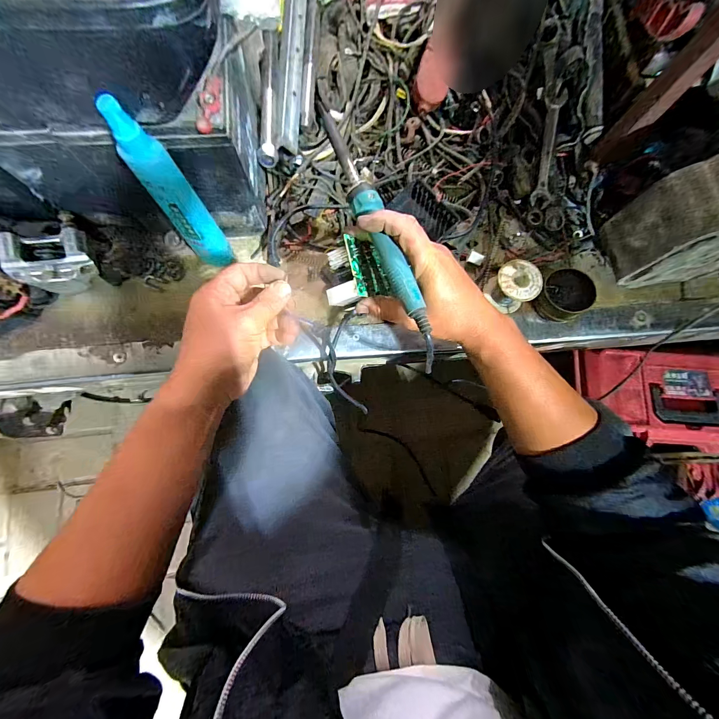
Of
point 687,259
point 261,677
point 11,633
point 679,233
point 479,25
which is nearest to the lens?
point 261,677

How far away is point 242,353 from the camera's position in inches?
9.93

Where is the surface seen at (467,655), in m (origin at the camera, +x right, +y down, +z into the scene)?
(0.106, 0.290, 0.310)

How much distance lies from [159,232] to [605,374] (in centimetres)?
76.1

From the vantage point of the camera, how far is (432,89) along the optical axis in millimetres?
433

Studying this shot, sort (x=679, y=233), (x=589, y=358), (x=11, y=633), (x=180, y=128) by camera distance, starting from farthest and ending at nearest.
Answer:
(x=589, y=358) > (x=679, y=233) > (x=180, y=128) > (x=11, y=633)

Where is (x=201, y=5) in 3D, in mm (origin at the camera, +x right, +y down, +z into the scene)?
(-103, -232, 207)

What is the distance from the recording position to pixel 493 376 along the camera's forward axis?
0.29m

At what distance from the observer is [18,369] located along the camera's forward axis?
0.40m

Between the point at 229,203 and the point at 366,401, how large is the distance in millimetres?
469

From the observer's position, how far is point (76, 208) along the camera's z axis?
0.37m

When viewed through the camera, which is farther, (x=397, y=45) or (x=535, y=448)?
(x=397, y=45)

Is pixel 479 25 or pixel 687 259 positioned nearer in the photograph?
pixel 687 259

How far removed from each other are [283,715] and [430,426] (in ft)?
1.95

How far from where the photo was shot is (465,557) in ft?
1.19

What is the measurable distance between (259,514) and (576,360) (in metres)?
0.61

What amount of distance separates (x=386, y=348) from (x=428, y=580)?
0.27 meters

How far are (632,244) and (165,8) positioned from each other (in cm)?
49.4

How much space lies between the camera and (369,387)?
0.71m

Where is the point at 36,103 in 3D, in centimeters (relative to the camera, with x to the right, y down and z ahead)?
(-25.5, -20.2, 25.0)

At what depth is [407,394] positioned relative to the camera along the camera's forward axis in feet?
2.38

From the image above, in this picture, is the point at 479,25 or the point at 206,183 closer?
the point at 206,183

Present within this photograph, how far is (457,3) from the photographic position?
1.419 ft
